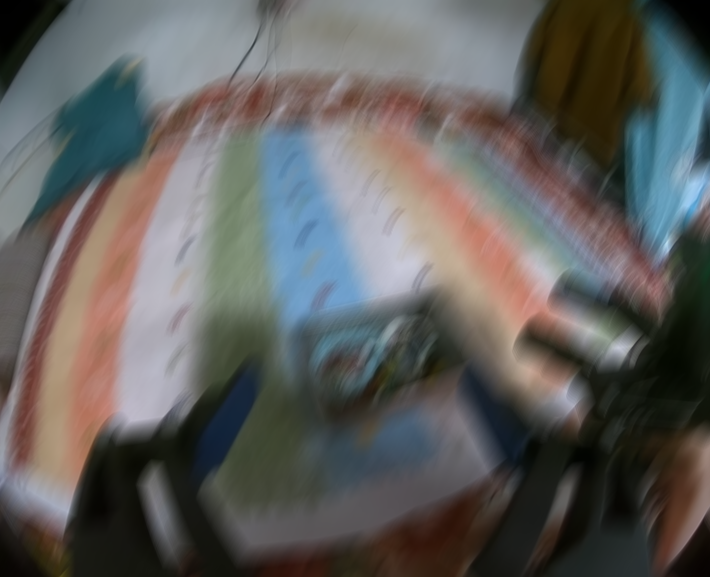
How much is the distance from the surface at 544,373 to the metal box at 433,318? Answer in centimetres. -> About 19.2 centimeters.
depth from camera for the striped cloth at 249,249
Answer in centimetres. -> About 36.3 centimeters.
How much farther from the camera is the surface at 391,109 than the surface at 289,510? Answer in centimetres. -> About 62.6 centimeters.
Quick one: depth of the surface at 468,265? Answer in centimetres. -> About 41.0 centimeters.
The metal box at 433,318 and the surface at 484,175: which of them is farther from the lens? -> The surface at 484,175.
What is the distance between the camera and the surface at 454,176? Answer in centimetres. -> About 59.5 centimeters.
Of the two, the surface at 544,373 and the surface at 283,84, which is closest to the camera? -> The surface at 544,373.
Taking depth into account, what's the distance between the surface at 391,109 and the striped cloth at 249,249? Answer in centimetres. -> About 77.4 centimeters.
